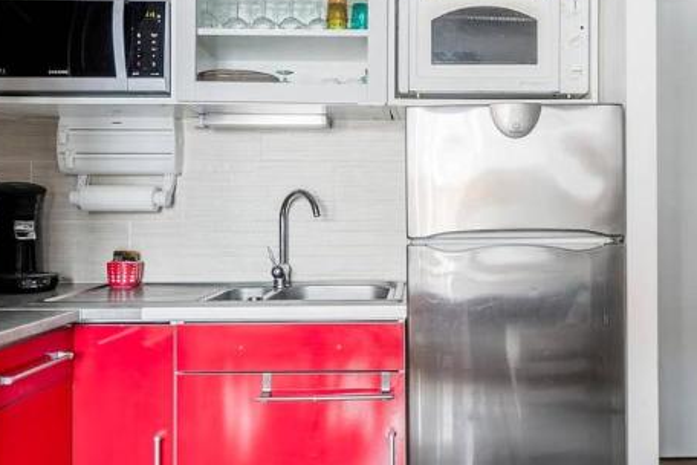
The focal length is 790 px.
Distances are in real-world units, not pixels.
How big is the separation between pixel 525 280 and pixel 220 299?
44.5 inches

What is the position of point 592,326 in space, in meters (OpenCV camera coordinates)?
(0.64, 0.25, 2.03)

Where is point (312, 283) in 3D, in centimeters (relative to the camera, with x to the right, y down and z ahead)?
(-12, 18, 290)

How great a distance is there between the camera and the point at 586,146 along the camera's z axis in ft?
6.59

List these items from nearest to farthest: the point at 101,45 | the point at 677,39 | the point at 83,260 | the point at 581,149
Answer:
the point at 581,149 → the point at 101,45 → the point at 83,260 → the point at 677,39

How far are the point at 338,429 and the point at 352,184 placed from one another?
1.00 m

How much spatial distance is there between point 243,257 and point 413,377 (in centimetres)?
105

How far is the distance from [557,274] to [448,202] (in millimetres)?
340

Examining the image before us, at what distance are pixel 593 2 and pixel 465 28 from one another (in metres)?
0.41

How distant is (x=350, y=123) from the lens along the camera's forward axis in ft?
9.57

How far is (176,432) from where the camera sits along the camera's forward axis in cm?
227

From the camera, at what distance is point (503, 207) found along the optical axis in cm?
203

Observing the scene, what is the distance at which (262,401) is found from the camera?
88.6 inches

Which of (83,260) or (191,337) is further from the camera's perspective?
(83,260)

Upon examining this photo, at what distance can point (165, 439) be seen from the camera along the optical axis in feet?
7.44

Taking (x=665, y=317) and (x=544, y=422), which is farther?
(x=665, y=317)

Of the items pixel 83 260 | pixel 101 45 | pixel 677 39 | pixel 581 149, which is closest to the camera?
pixel 581 149

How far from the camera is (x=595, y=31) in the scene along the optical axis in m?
2.42

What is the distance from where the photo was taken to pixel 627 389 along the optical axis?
206cm

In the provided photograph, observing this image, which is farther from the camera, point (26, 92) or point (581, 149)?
point (26, 92)

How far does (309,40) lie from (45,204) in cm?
114

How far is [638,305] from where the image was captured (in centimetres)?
206

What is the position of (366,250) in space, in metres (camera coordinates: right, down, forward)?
(0.07, 0.06, 2.92)
